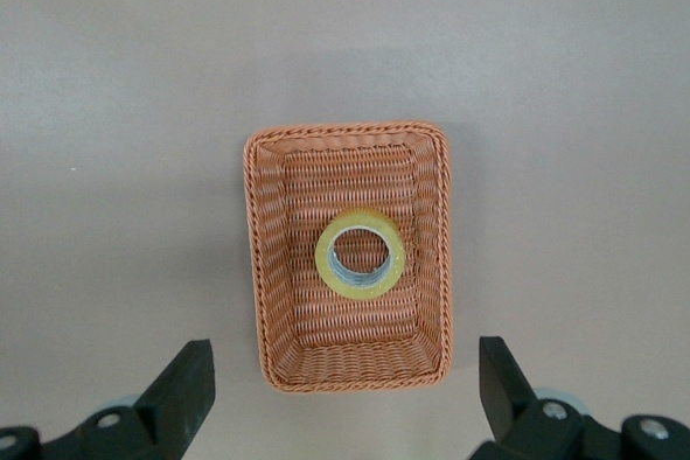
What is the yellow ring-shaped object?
It is a roll of tape.

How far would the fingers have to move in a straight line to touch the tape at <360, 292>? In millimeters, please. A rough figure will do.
The gap from the gripper tips to the tape at <360, 292> is around 413 mm.

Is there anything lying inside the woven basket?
Yes, there is.

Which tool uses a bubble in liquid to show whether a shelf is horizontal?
A spirit level

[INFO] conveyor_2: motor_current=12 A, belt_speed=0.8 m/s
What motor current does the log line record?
12 A

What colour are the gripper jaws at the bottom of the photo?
The gripper jaws are black.

